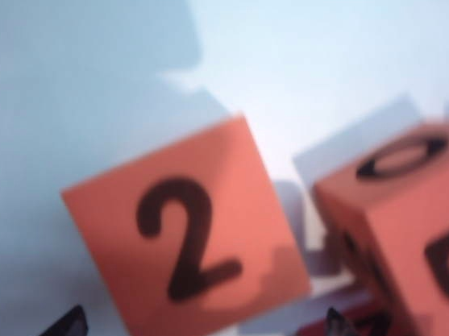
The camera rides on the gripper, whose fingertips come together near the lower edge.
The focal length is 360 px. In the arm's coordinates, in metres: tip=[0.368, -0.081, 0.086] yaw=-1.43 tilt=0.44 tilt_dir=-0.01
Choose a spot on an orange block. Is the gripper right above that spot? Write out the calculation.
Orange block: pixel (183, 226)
Spot straight below the gripper: (204, 314)
Offset right in the image ≈ -0.006 m
Offset up in the image ≈ 0.024 m
Image right, in the arm's axes = (cos(yaw), sin(yaw)) = (cos(-1.43), sin(-1.43)) = (0.140, -0.990)
Image up, in the arm's axes = (-sin(yaw), cos(yaw)) = (0.990, 0.140)
Move = offset right × image right + offset up × image up = -0.006 × (0.140, -0.990) + 0.024 × (0.990, 0.140) = (0.023, 0.009) m
Goal = tip + move = (0.368, -0.081) + (0.023, 0.009) = (0.391, -0.072) m
Distance to move = √(0.023² + 0.009²) = 0.025 m
Lined up (within 0.02 m)? 0.025 ≥ 0.02, so no
